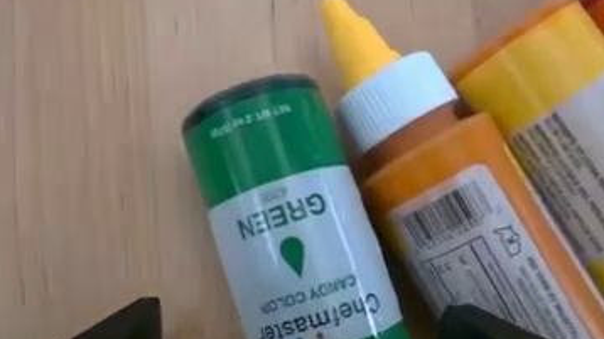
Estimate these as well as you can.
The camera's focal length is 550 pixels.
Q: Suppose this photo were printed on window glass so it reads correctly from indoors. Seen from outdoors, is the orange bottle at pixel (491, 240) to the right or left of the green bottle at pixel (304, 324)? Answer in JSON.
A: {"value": "left"}
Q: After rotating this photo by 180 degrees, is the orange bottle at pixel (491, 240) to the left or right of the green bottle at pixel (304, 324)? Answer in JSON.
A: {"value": "left"}
